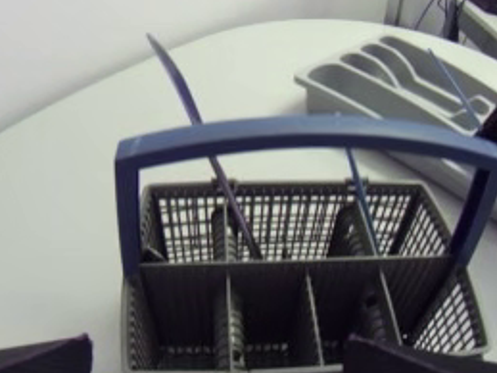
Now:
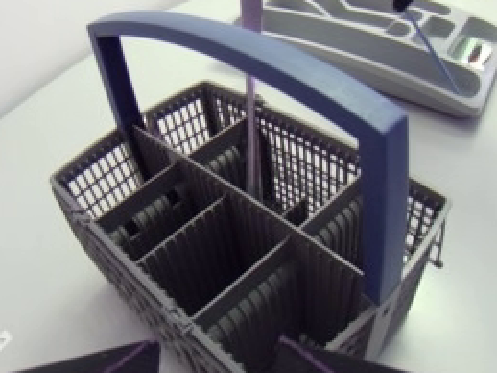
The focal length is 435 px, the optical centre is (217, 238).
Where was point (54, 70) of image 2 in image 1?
[105, 70]
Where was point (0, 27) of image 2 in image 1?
[60, 15]
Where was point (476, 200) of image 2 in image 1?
out of view
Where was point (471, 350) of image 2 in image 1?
out of view
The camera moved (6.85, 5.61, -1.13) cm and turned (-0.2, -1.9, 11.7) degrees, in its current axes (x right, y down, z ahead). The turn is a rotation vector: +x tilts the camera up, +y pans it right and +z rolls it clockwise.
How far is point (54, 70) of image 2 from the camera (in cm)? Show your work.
In image 1: (105, 70)
Lens distortion: too large to triangulate
Depth ≈ 69.3 cm
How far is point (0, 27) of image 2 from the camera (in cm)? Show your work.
In image 1: (60, 15)
Lens distortion: too large to triangulate
Depth ≈ 57.6 cm
